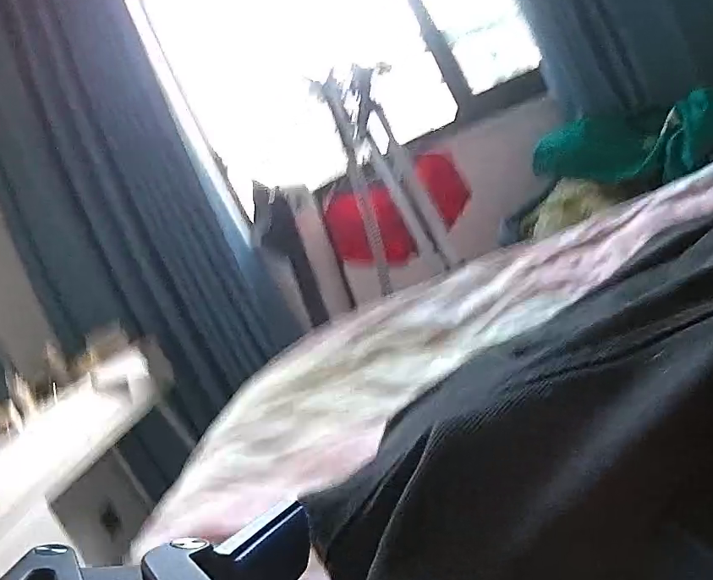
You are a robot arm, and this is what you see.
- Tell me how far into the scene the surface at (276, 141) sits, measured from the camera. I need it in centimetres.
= 229.0
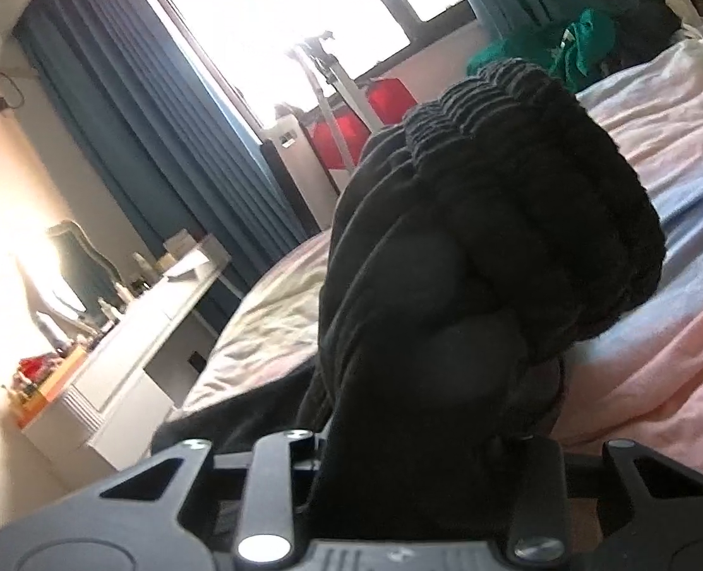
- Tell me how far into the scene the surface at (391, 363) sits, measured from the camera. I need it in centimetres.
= 9.2
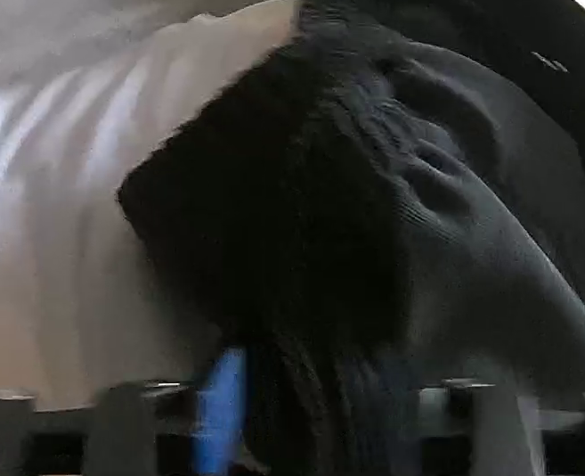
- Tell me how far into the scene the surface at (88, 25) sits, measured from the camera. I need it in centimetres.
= 109.2
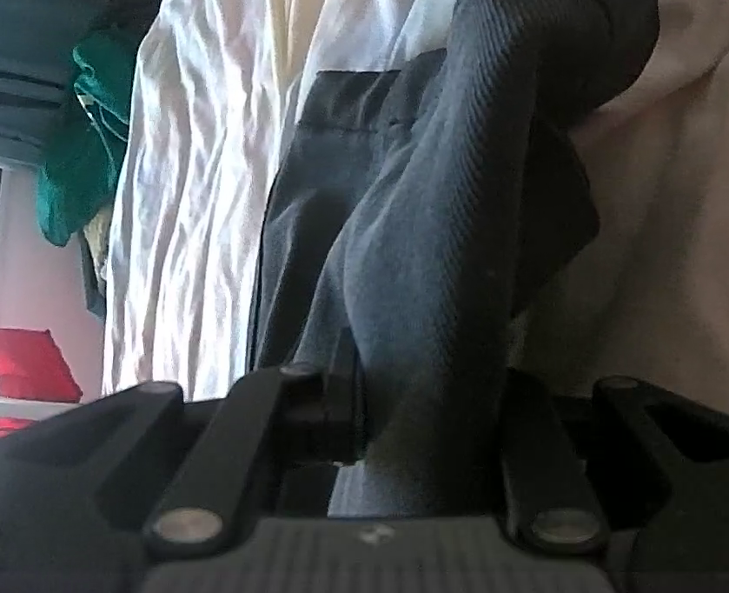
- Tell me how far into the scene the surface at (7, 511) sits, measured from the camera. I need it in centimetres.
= 5.8
